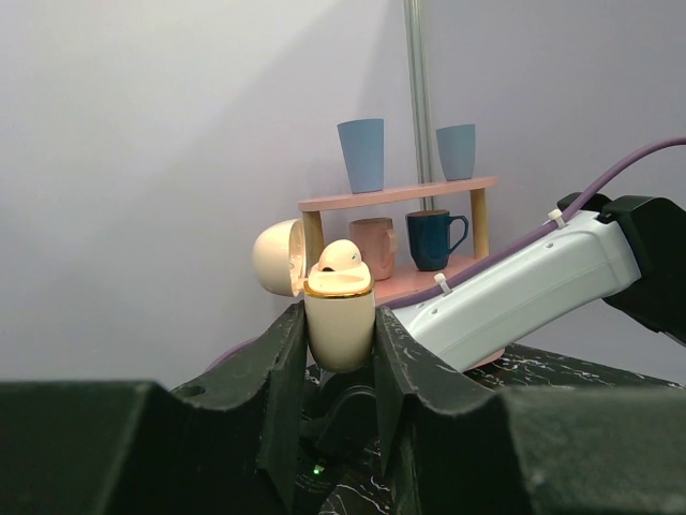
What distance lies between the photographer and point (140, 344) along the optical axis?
0.697m

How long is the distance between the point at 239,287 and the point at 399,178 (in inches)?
19.08

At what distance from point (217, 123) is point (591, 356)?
0.855m

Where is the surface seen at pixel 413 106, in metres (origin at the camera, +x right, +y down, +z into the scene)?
(0.172, -0.387, 1.042)

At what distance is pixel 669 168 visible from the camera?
688mm

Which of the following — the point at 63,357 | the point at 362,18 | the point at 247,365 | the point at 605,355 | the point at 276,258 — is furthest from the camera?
the point at 362,18

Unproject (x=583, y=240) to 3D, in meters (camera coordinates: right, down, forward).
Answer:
(0.161, -0.014, 0.279)

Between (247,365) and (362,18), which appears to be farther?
(362,18)

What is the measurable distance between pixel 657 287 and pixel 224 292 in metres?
0.666

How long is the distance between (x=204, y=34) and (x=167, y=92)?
4.89 inches

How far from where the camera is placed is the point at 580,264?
0.283 metres

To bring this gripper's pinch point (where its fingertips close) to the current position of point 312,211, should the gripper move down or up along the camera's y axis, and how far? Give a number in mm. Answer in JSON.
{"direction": "up", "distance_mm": 102}

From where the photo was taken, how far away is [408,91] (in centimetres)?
102.8

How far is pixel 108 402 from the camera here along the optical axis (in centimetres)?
3.3

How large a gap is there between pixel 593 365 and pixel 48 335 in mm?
920

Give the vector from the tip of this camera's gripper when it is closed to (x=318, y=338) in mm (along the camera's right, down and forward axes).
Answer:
(-6, 4, -23)

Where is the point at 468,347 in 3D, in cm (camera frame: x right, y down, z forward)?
(8.8, 6.1, 29.7)

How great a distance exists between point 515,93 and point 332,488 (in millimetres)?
833

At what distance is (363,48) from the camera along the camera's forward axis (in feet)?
3.038

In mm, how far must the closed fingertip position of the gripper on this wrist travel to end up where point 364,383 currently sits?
153

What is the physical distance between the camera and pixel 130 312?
2.233 ft

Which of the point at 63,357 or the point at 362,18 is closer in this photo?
the point at 63,357

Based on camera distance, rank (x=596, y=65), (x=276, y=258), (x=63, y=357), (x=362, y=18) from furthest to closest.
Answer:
(x=362, y=18) → (x=596, y=65) → (x=63, y=357) → (x=276, y=258)

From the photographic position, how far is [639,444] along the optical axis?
0.102 ft

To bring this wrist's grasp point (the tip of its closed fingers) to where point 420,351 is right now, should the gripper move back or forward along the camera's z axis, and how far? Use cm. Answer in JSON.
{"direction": "back", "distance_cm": 5.0}

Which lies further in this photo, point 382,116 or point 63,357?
point 382,116

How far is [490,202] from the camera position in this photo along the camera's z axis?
951 mm
